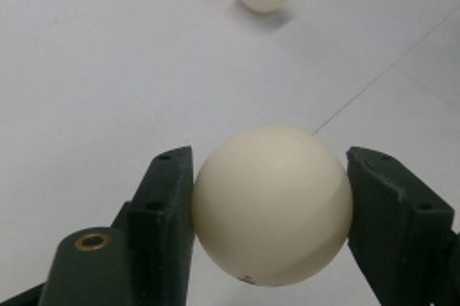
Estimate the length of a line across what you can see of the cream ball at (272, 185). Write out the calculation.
Real size ≈ 4.3 cm
Endpoints: (272, 127), (272, 285)
Size in the image = 285 - 127 = 158 px
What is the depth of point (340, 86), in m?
0.247
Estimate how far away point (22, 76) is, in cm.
20.4
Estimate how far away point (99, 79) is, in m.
0.212
